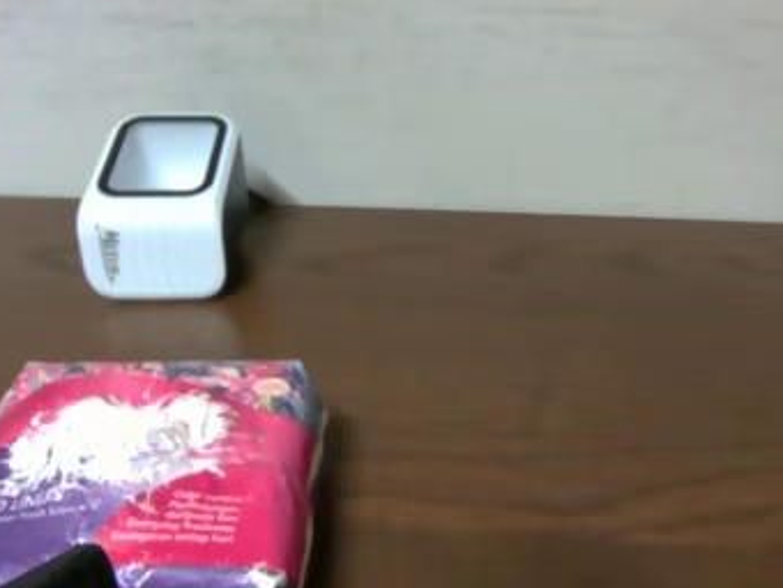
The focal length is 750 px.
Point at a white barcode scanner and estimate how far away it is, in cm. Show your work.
Position in the image: (169, 183)
Edge pixels: (79, 206), (226, 206)
Apparent size = 226 - 79 = 147 px
Physical size ≈ 8.8 cm
Distance = focal length × physical size / apparent size = 750 × 8.8 / 147 = 44.9 cm
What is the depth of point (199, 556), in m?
0.23
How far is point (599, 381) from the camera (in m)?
0.41
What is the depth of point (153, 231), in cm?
44.9
